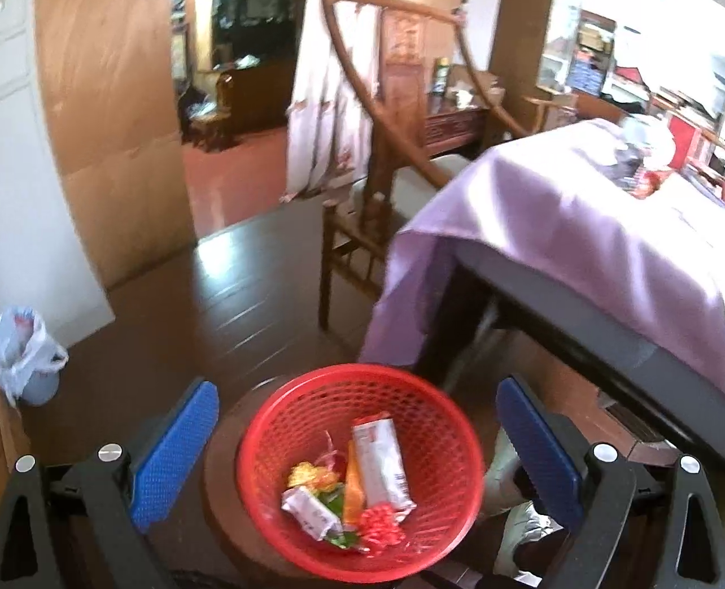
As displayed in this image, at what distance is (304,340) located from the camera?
108.5 cm

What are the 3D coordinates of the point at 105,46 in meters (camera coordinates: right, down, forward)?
(-0.898, -0.856, 0.716)

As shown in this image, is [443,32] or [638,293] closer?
[638,293]

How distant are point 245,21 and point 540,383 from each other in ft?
12.960

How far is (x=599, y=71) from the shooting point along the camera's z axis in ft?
11.362

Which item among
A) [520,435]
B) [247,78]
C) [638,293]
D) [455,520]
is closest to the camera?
[520,435]

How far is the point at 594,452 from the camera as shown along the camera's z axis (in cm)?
6.4

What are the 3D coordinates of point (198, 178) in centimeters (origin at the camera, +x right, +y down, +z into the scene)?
(-111.6, -78.0, 208.5)

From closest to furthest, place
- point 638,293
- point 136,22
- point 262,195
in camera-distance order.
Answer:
point 638,293 < point 136,22 < point 262,195

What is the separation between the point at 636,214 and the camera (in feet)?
0.787

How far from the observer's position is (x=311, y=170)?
191.9cm

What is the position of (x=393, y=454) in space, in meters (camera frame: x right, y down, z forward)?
(0.033, 0.169, 0.338)

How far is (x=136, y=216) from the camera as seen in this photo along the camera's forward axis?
1.202 m

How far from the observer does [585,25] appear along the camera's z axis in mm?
3194

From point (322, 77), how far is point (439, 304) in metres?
1.646

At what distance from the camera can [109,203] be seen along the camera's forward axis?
3.514ft

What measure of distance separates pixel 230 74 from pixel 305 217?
190.1cm

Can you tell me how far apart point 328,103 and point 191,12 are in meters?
2.425

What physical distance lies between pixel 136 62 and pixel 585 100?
2.218 m

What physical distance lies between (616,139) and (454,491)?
783mm

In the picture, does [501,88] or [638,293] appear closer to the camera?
[638,293]

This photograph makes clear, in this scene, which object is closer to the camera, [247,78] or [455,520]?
[455,520]

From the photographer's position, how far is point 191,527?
612mm
